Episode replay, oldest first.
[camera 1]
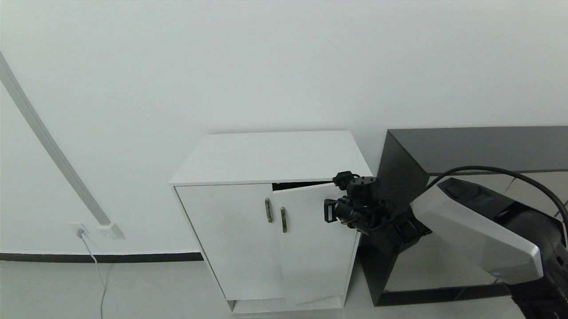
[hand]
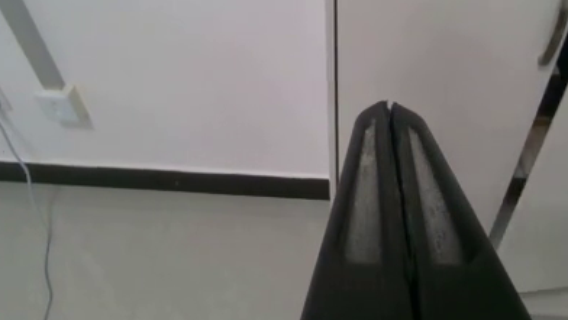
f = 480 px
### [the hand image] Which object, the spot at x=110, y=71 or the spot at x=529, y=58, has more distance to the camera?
the spot at x=110, y=71

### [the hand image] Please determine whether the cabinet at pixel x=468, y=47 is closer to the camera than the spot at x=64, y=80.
yes

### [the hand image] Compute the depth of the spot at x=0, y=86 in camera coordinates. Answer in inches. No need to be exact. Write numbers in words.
thirty-seven inches

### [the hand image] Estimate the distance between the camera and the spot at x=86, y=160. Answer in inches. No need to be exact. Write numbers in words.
forty-two inches

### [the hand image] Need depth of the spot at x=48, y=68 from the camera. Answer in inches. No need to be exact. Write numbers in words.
thirty-four inches

